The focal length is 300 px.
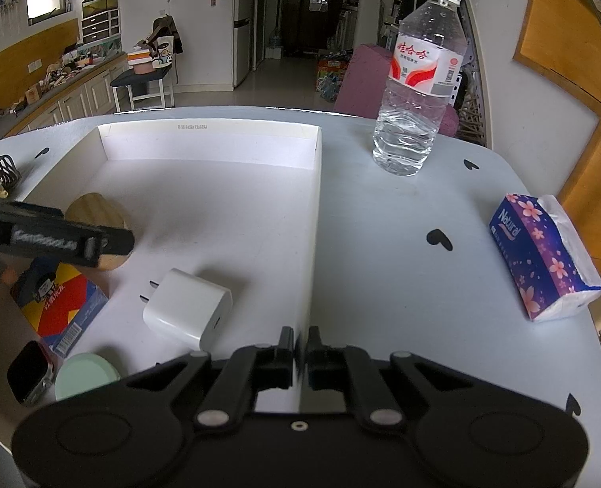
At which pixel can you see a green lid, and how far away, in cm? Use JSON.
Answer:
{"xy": [85, 375], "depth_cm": 12.8}

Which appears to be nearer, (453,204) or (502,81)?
(453,204)

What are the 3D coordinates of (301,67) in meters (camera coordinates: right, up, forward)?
(0.013, 2.104, 3.065)

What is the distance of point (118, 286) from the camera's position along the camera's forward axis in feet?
0.624

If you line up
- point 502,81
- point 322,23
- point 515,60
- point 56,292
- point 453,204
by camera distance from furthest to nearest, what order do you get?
point 322,23
point 502,81
point 515,60
point 453,204
point 56,292

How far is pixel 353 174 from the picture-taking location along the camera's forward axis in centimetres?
30.8

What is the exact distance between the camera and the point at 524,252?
0.205 m

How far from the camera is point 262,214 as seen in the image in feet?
0.820

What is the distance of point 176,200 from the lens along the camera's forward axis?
0.840ft

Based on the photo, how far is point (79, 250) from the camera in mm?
116

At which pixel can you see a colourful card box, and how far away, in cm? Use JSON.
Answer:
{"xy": [64, 306], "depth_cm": 15.2}

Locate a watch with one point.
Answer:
(27, 371)

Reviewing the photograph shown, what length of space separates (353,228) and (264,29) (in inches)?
150.48

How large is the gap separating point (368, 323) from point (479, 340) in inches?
3.57

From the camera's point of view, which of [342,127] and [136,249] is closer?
[136,249]

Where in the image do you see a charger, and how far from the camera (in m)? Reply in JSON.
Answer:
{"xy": [188, 307], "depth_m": 0.157}

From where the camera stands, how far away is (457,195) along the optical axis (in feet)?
0.992

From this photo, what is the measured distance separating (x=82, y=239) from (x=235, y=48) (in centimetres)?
265.9

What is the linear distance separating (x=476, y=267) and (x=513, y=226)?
55mm

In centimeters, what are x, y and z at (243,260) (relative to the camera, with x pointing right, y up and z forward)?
(-4.2, -1.2, 21.6)

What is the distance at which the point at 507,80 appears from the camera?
0.378 meters
